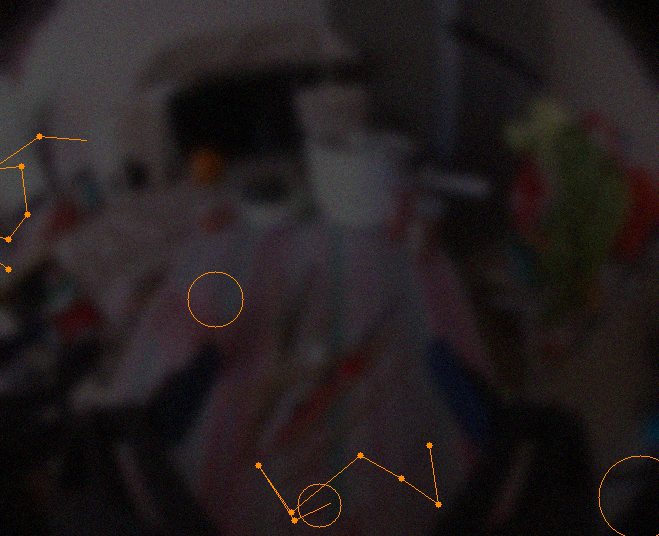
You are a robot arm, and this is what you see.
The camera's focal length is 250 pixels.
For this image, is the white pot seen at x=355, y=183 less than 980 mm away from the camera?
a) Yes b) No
a)
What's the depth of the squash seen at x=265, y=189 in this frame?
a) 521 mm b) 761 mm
a)
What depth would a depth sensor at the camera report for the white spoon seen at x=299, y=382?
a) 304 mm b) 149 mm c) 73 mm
a)
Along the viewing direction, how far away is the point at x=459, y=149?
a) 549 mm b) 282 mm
a)
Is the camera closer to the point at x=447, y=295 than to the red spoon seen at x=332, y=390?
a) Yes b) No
b)
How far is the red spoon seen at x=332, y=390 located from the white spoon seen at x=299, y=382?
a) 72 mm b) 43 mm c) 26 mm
b)
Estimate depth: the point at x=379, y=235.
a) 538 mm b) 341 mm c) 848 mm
a)
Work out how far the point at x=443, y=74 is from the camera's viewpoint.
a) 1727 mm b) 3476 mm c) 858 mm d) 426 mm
d)
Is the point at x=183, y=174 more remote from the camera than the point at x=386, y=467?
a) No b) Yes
b)
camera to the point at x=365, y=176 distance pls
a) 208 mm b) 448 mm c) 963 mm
b)
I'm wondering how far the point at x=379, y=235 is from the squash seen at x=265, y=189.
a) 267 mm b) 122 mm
a)
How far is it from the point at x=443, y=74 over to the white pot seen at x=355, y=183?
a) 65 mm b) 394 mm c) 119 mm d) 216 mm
b)
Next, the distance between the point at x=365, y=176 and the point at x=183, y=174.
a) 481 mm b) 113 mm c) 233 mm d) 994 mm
a)
